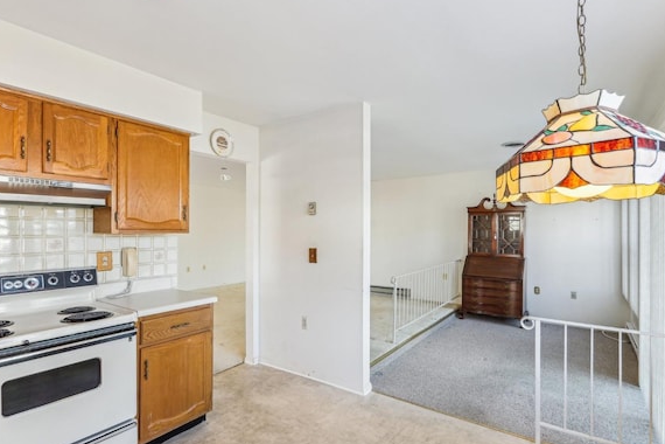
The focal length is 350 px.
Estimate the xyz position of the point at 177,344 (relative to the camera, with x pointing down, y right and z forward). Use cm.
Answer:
(80, -101, 228)

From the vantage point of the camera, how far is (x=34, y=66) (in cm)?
196

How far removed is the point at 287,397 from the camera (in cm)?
283

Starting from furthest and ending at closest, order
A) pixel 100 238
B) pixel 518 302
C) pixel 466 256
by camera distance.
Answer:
pixel 466 256 → pixel 518 302 → pixel 100 238

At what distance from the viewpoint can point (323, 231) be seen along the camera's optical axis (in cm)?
314

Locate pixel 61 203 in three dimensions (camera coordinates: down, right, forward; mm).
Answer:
(-110, -1690, 2208)

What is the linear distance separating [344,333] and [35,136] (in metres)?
2.47

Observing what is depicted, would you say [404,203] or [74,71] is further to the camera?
[404,203]

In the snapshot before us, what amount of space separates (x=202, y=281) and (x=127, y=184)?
607 cm

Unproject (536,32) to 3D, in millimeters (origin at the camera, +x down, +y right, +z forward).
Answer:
(-1002, 1079, 1867)

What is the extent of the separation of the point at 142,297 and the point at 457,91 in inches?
110

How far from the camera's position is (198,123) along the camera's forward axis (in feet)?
8.88

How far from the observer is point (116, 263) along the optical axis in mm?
2539

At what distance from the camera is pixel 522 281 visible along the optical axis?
4.96 meters

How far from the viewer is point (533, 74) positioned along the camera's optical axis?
237 centimetres

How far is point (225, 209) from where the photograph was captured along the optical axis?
853 centimetres

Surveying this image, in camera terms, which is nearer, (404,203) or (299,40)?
(299,40)

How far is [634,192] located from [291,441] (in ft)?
7.48

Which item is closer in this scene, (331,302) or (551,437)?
(551,437)

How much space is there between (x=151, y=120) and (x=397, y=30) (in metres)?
1.72

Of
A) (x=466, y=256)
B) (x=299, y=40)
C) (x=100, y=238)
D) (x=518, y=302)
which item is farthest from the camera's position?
(x=466, y=256)

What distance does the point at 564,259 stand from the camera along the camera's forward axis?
17.4ft

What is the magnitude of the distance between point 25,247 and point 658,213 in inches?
166
